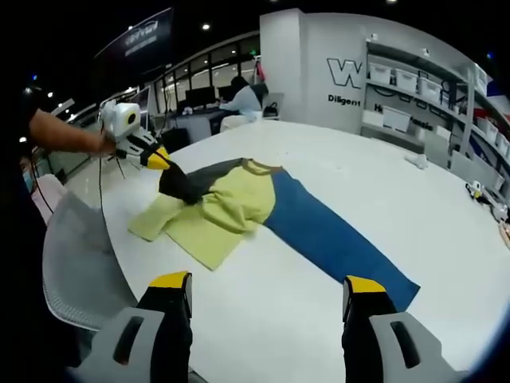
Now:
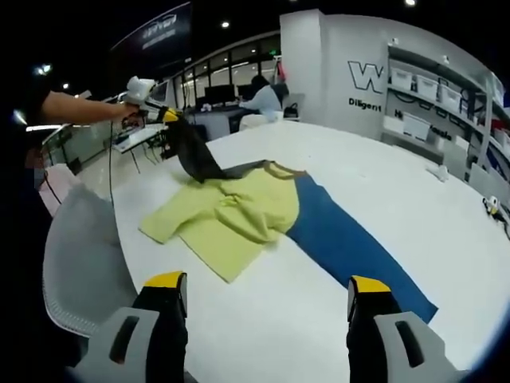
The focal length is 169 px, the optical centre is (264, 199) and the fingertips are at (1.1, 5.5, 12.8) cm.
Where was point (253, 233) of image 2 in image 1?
[233, 224]
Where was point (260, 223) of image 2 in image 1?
[239, 215]
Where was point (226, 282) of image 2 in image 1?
[210, 270]
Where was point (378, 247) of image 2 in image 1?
[354, 232]
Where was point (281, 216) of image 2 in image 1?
[258, 208]
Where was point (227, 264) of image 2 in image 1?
[210, 254]
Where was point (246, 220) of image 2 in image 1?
[226, 214]
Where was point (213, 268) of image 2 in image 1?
[198, 259]
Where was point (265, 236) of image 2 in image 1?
[243, 226]
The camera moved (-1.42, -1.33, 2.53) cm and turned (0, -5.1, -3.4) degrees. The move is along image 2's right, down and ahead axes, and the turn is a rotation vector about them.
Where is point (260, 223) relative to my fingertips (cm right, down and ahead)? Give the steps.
Match in image 1: (239, 215)
Lens distortion: small
Without the rotation = (239, 215) rotated by (0, 5.1, 3.4) degrees = (253, 214)
Shift in y = 214 − 223 = -9 px, too small to triangulate
Depth by eye ≈ 27.6 cm
Right of the camera ≈ -0.5 cm
Down from the camera ≈ 3.8 cm
From the fingertips = (right, down, depth) − fingertips = (-0.5, 3.8, 27.6) − (1.1, 5.5, 12.8) = (-1.6, -1.7, 14.8) cm
Between the fingers? no
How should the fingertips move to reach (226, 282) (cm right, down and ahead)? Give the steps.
Match in image 1: (210, 270)
Lens distortion: small
Without the rotation = (210, 270) rotated by (0, 5.1, 3.4) degrees = (222, 265)
Shift in y = 265 − 282 = -17 px
Pixels from centre = 265 − 199 = 66 px
Depth = (focal length × move down − pixels from centre × move ahead) / shift = (169 × (-1.33) − 66 × 2.53) / (-17) = (-224.77 − 166.98) / (-17) = -391.75 / (-17) = 23.0 cm
Right of the camera ≈ -5.7 cm
Down from the camera ≈ 12.4 cm
From the fingertips = (right, down, depth) − fingertips = (-5.7, 12.4, 23.0) − (1.1, 5.5, 12.8) = (-6.8, 6.9, 10.2) cm
Between the fingers? no
